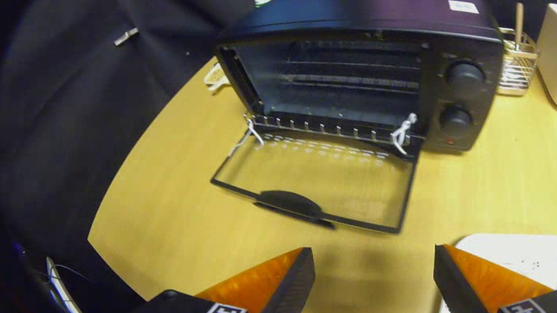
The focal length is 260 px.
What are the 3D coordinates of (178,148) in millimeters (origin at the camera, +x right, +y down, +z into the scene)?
(-218, -16, 532)

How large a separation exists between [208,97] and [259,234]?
1.355ft

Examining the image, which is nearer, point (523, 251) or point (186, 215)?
point (523, 251)

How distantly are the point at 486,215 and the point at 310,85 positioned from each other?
0.346 meters

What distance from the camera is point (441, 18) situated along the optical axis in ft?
0.573

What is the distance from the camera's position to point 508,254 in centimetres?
18.5

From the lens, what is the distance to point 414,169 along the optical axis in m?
0.276

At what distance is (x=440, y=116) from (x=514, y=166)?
149 mm

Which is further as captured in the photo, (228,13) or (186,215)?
(228,13)

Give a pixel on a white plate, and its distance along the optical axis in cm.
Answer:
(526, 254), 17.3 cm

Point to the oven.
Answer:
(370, 58)

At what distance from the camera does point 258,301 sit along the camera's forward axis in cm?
9.6

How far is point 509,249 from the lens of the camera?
18.8 centimetres

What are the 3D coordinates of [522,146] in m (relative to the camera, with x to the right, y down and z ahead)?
(0.331, -0.013, 0.246)

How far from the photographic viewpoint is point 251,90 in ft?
1.238

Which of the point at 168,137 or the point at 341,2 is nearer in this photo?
the point at 341,2

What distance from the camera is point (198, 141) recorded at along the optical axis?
1.684 ft

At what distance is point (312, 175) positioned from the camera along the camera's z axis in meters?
0.360

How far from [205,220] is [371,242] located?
249mm

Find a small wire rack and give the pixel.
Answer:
(518, 66)
